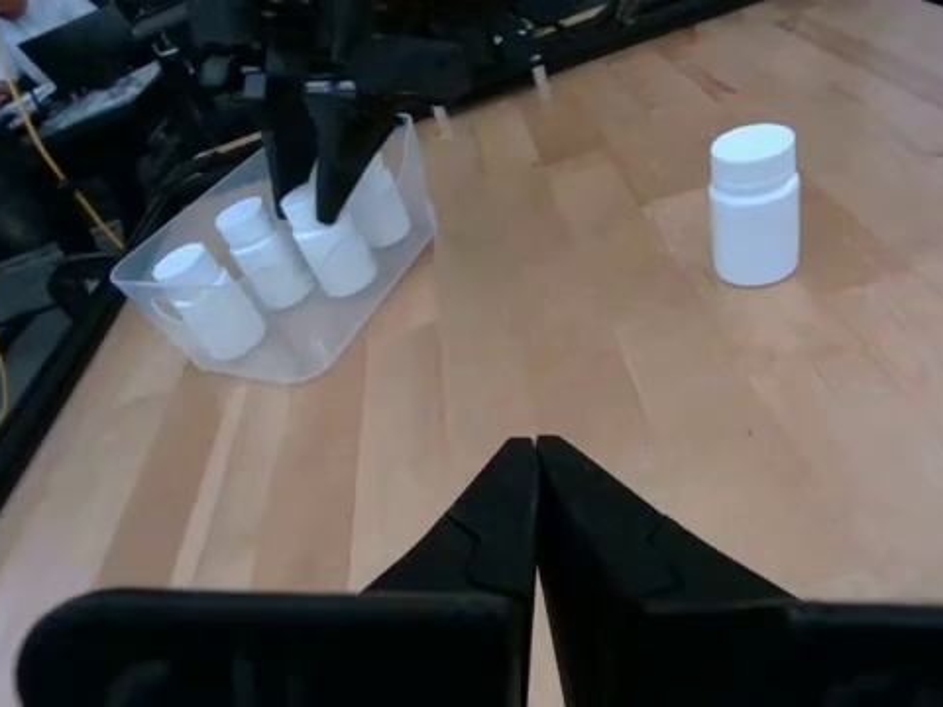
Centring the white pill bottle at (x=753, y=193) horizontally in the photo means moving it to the left.
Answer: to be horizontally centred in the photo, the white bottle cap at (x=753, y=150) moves left.
